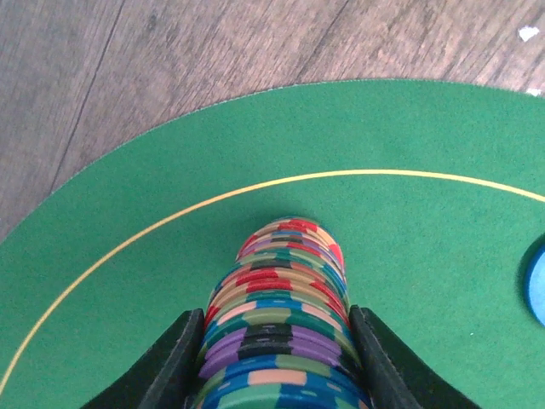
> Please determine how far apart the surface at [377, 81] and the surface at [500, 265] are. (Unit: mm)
92
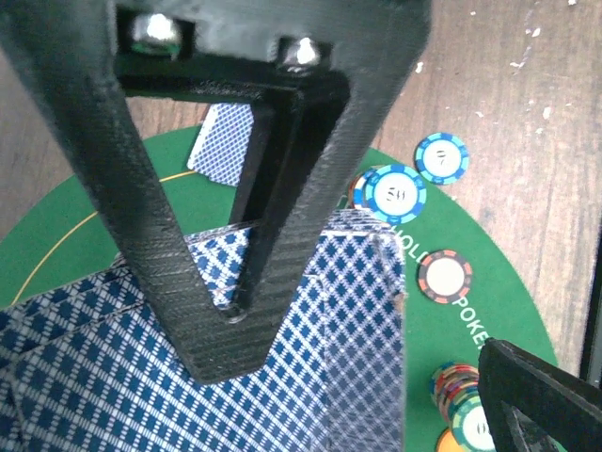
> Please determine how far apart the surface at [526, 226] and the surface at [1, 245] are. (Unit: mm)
414
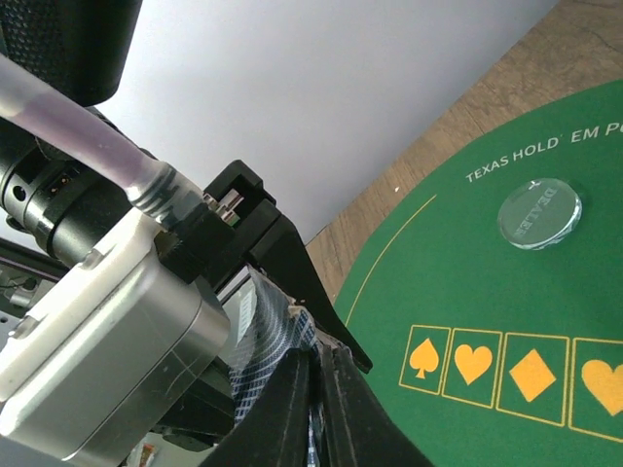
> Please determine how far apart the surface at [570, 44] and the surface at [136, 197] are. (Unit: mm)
439
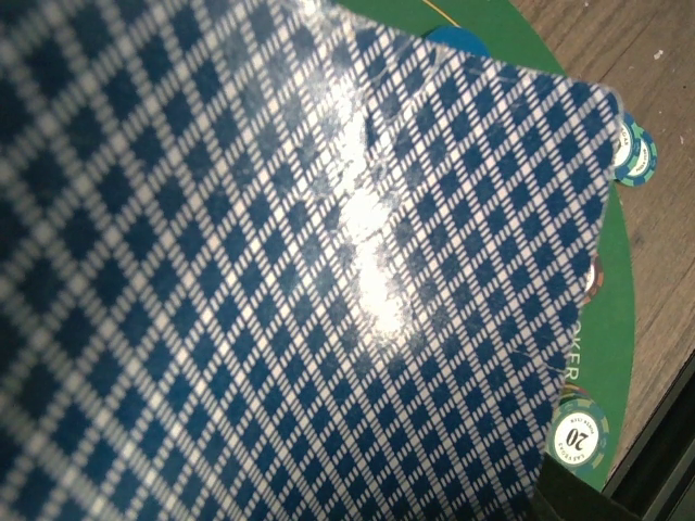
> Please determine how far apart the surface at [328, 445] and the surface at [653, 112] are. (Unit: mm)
337
